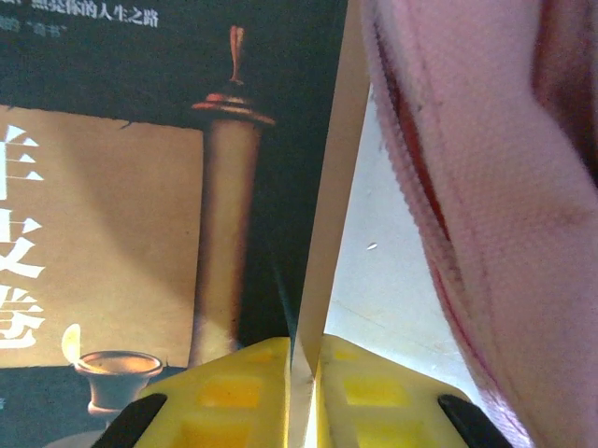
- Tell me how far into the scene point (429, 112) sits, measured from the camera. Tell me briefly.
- I'd say 66 millimeters.
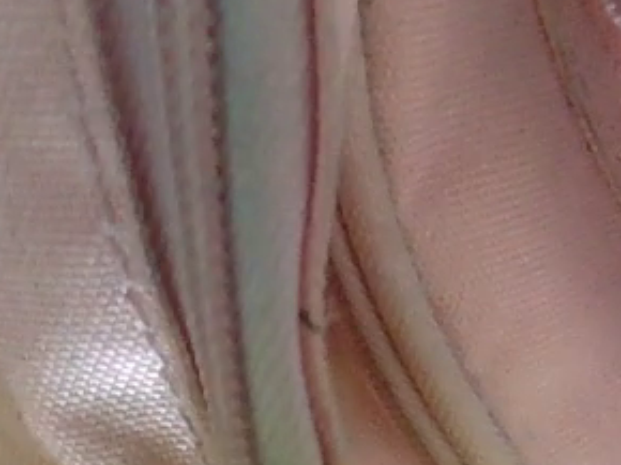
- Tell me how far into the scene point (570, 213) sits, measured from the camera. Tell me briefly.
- I'd say 118 millimeters.
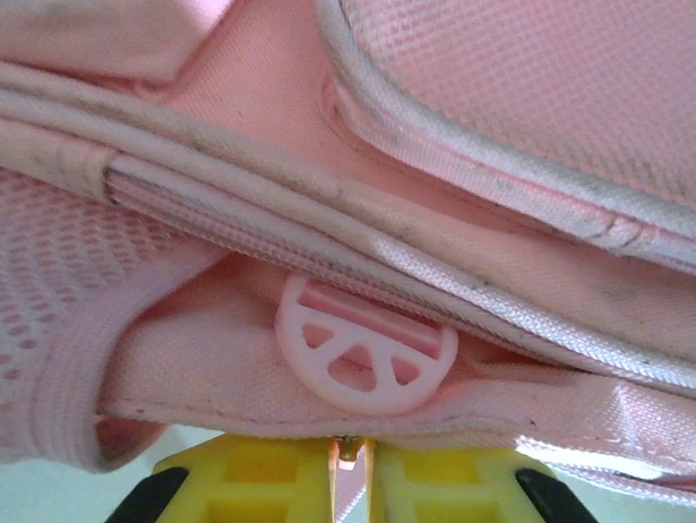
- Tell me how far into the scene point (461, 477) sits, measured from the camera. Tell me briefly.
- I'd say 66 millimeters.
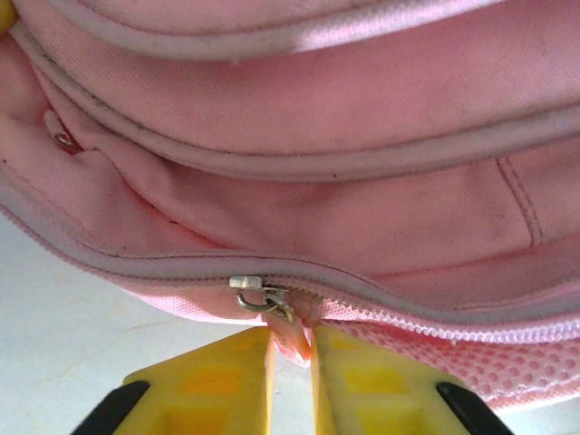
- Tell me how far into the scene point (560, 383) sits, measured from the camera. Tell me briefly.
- I'd say 87 millimeters.
